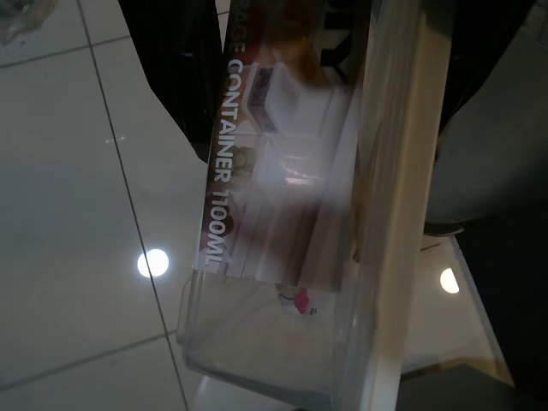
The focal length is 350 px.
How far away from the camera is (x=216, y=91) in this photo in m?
0.08

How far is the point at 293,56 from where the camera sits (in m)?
0.08

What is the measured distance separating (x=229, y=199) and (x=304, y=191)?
0.02 meters

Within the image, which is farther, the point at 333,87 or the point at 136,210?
the point at 136,210

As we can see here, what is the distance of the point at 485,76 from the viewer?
0.07 m

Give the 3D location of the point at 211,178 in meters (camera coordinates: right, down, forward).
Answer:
(-0.015, -0.006, 0.085)

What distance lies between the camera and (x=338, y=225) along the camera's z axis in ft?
0.27

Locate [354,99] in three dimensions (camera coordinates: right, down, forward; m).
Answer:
(0.018, -0.023, 0.078)

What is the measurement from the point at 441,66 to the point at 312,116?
2.8cm

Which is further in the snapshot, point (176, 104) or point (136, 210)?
point (136, 210)

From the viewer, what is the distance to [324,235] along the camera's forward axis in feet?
0.27

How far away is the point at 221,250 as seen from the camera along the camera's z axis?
0.09 m

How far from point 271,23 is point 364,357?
0.07m

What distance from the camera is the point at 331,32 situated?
0.257 ft

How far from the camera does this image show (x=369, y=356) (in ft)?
0.20

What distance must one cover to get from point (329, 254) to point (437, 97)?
0.135 ft

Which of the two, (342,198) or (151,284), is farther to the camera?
(151,284)
